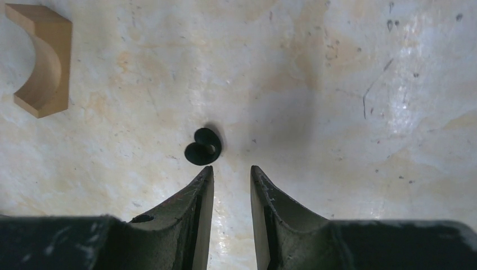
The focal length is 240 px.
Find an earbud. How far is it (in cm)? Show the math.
Location: (203, 146)
Edges: (194, 142), (218, 157)
Apparent size = √((218 − 194)² + (157 − 142)²) = 28 px
Actual size ≈ 2.0 cm
Distance = focal length × actual size / apparent size = 240 × 2.0 / 28 = 17.1 cm
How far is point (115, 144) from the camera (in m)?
0.205
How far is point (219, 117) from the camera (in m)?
0.159
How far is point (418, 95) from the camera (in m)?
0.116
